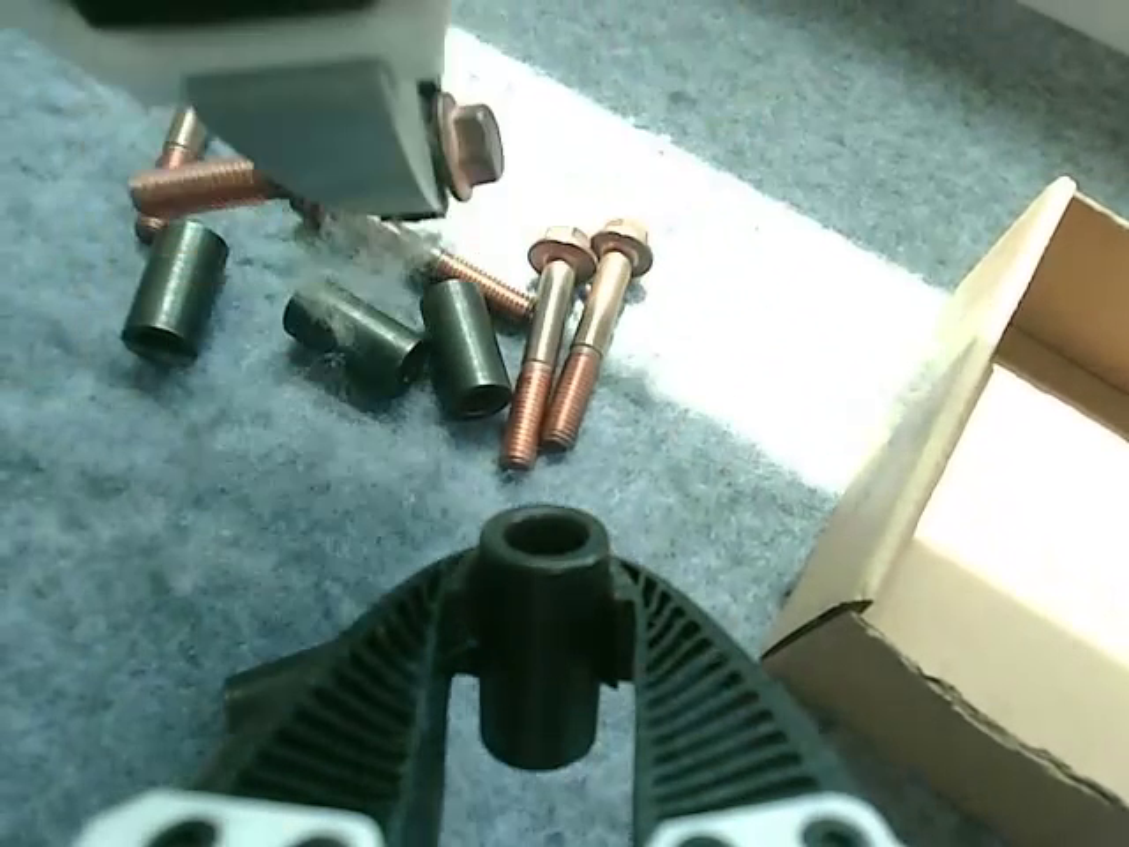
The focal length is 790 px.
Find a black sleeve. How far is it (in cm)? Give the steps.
Pixel: (538, 634)
Edges: (532, 505), (559, 766)
Span in the image = √((559 - 532)² + (766 - 505)²) = 262 px
True span ≈ 3.9 cm
Depth = focal length · true span / span in the image = 790 · 3.9 / 262 = 11.8 cm
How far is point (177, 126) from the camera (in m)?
0.230
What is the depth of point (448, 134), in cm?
14.5
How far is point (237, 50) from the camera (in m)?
0.091
